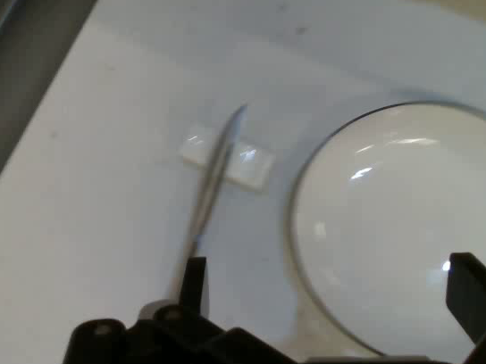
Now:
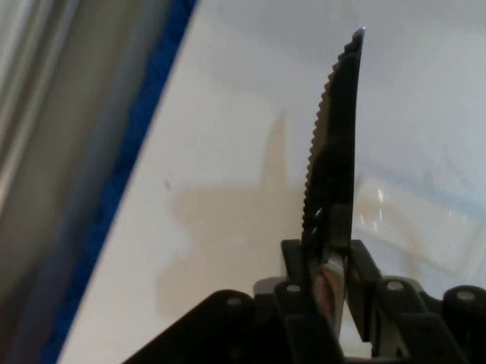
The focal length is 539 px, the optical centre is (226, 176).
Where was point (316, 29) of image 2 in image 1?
[171, 31]
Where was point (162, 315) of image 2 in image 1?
[37, 235]
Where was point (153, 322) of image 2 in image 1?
[29, 241]
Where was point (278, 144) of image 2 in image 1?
[139, 107]
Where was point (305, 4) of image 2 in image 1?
[165, 14]
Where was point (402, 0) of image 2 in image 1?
[228, 15]
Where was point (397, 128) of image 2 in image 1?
[220, 96]
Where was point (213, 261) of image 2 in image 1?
[82, 192]
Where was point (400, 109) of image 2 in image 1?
[223, 84]
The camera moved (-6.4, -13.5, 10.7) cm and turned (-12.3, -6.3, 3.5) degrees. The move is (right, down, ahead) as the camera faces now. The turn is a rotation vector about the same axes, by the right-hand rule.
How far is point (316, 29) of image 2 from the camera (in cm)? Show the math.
In image 1: (171, 31)
Lens distortion: small
With the camera's turn undone = (171, 31) rotated by (12.3, 6.3, -3.5) degrees = (215, -99)
Disparity in y = -99 - 29 = -128 px
Pixels from centre = -99 - 176 = -275 px
Depth = (focal length * move down - pixels from centre * move ahead) / disparity = (539 * (-13.5) - (-275) * 10.7) / (-128) = (-7276.5 - (-2942.5)) / (-128) = -4334 / (-128) = 33.9 cm
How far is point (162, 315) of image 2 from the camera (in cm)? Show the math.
In image 1: (37, 235)
Lens distortion: small
With the camera's turn undone = (37, 235) rotated by (12.3, 6.3, -3.5) degrees = (102, 128)
Disparity in y = 128 - 315 = -187 px
Pixels from centre = 128 - 176 = -48 px
Depth = (focal length * move down - pixels from centre * move ahead) / disparity = (539 * (-13.5) - (-48) * 10.7) / (-187) = (-7276.5 - (-513.6)) / (-187) = -6762.9 / (-187) = 36.2 cm
